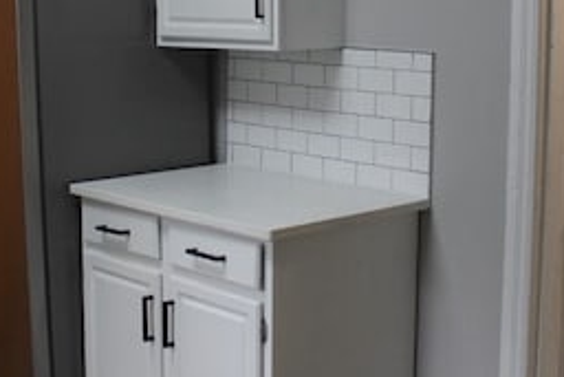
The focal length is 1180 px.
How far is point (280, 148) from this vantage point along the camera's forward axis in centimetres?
391

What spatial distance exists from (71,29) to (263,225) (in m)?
1.03

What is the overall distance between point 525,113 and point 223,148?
129cm

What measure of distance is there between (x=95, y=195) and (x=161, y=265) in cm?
34

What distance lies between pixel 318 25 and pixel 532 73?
0.72 m

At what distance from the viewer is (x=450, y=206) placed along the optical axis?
11.2 feet

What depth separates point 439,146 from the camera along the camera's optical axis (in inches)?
134

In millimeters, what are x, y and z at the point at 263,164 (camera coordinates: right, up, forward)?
(-63, 83, 3989)

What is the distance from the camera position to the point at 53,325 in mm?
3816

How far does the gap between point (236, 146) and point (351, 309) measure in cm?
96

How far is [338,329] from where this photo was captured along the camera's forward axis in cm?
330

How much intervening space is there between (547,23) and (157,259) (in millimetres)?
1305

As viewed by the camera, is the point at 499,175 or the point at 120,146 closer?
the point at 499,175

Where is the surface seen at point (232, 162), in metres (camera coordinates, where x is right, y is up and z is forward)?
(-0.17, 0.09, 4.10)

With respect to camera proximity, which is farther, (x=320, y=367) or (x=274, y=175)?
(x=274, y=175)

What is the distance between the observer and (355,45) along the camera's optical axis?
3.60 meters

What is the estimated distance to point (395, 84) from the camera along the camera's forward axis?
3.49 meters

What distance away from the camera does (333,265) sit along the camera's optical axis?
3.26m

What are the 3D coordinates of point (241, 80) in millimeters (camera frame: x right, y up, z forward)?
(-139, 369, 4018)

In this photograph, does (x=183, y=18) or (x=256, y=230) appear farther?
(x=183, y=18)

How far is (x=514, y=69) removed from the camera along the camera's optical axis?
317cm
